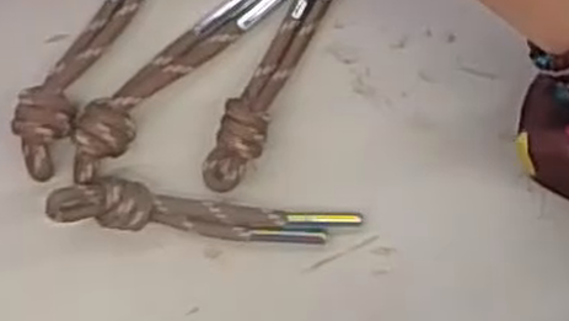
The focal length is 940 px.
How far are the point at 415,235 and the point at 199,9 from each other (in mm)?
100

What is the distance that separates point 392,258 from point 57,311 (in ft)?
0.343

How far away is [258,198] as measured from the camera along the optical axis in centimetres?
29.9

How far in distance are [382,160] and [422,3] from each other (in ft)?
0.174

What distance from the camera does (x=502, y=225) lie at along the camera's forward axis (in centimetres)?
30.5

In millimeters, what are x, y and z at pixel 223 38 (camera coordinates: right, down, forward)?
(-19, -38, 296)

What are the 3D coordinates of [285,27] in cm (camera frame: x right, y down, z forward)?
(0.0, -4.2, 29.7)

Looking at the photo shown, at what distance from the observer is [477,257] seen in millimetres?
305

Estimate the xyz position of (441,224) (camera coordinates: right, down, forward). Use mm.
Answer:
(51, 21, 305)

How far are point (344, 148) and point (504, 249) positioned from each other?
0.062 m

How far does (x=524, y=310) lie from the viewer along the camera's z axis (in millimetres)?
303

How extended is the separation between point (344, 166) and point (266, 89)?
36 mm

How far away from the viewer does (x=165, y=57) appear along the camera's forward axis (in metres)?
0.294

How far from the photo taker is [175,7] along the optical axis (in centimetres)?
30.0

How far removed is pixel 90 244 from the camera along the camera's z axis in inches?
11.73

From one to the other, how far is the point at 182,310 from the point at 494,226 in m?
0.103

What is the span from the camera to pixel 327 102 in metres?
0.303

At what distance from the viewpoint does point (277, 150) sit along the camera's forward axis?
301 mm
